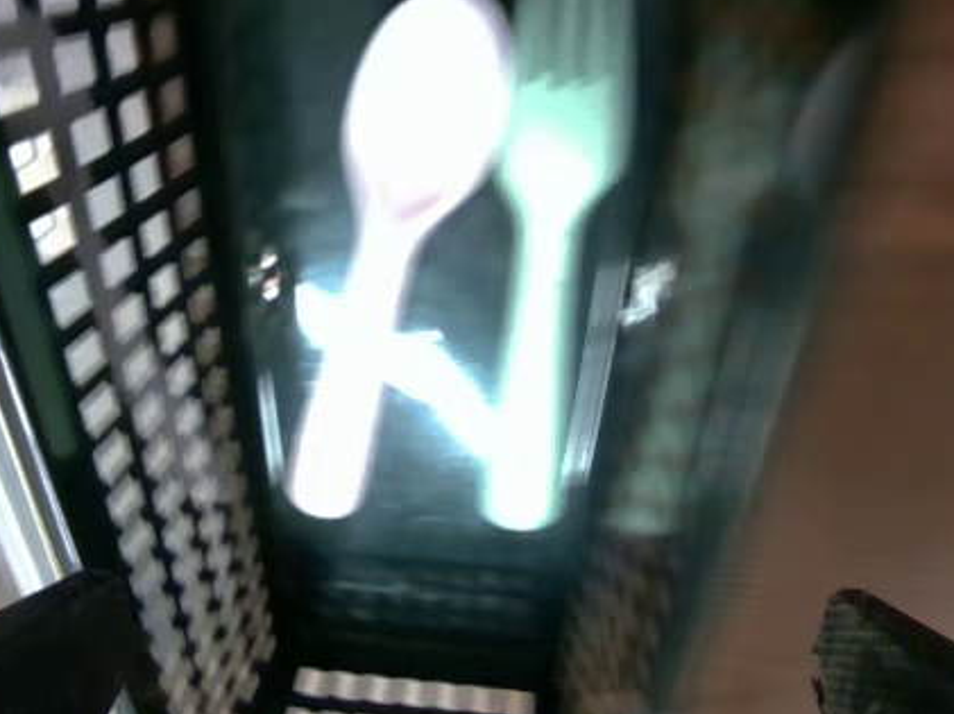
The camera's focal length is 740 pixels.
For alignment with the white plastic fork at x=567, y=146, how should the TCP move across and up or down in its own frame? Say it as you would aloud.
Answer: Right one inch, up two inches
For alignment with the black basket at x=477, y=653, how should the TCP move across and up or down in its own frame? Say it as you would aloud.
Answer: Right zero inches, down five inches
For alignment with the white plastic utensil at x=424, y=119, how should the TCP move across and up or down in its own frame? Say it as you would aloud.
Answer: Left zero inches, up two inches
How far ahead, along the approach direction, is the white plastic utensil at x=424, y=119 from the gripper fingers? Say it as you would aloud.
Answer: Four inches
